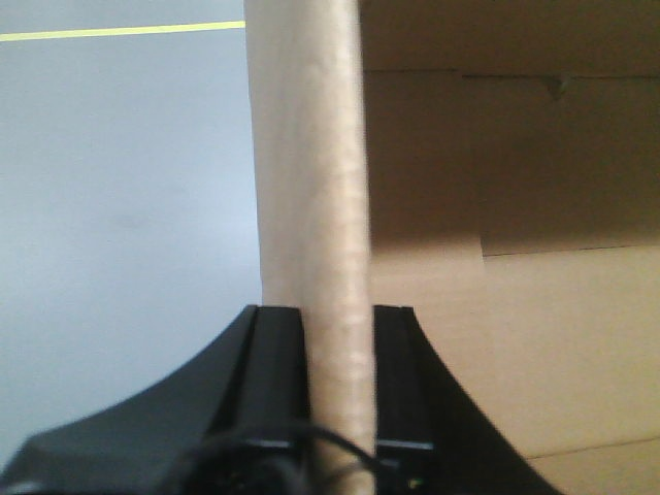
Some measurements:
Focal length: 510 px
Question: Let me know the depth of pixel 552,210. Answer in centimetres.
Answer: 36.4cm

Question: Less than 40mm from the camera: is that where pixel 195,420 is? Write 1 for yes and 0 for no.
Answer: 0

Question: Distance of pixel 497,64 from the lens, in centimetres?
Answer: 34.3cm

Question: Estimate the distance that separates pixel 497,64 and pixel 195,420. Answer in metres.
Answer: 0.335m

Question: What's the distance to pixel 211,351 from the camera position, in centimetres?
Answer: 9.2cm

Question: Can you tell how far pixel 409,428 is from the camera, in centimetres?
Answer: 7.2cm

